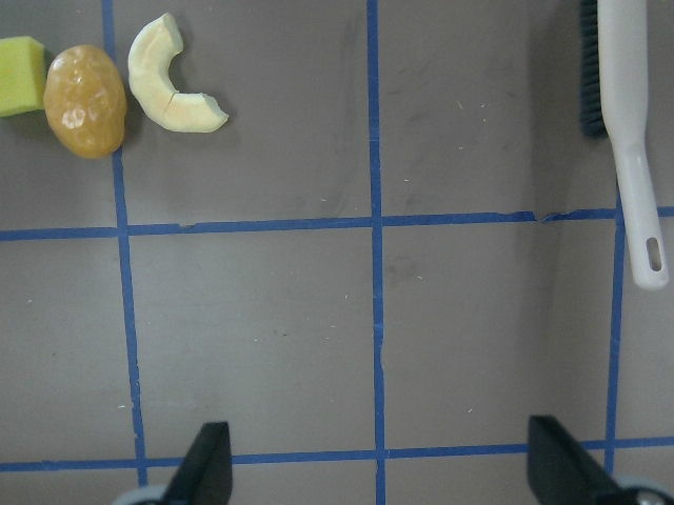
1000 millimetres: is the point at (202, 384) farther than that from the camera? No.
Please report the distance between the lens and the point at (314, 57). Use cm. I'd estimate 45.0 centimetres.
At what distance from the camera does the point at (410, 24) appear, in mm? Close to 446 millimetres.
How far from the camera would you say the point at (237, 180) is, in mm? Estimated at 465 millimetres.
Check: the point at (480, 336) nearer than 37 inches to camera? Yes.
